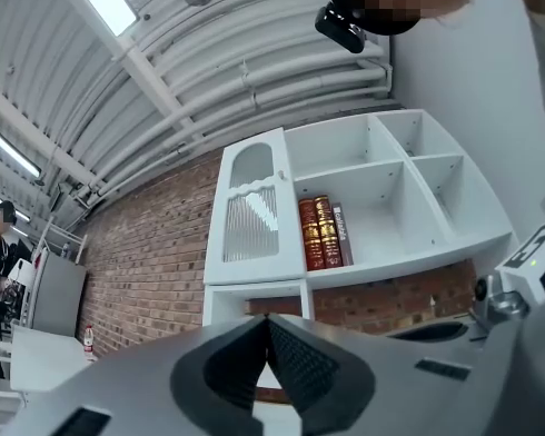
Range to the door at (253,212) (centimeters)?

Approximately 53.0 cm.

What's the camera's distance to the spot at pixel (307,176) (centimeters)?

Approximately 55.3 cm.

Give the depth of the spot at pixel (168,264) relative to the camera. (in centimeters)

Approximately 95.9 cm.

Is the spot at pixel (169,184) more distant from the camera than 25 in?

Yes.

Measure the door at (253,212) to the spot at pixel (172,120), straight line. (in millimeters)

Approximately 1262 mm.

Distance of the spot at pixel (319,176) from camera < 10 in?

No.

